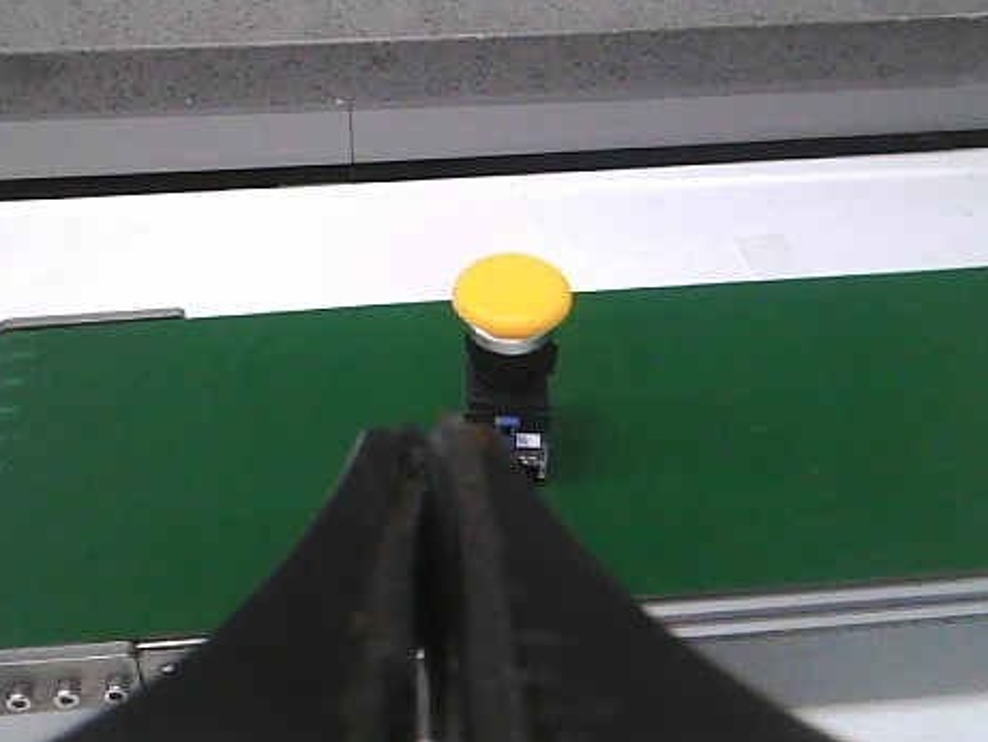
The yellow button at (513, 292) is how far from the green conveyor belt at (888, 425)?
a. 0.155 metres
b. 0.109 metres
a.
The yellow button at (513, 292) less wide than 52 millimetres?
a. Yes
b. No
a.
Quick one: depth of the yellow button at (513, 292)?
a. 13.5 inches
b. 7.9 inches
a.
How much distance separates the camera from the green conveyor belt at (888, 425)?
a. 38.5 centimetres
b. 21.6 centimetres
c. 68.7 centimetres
a.
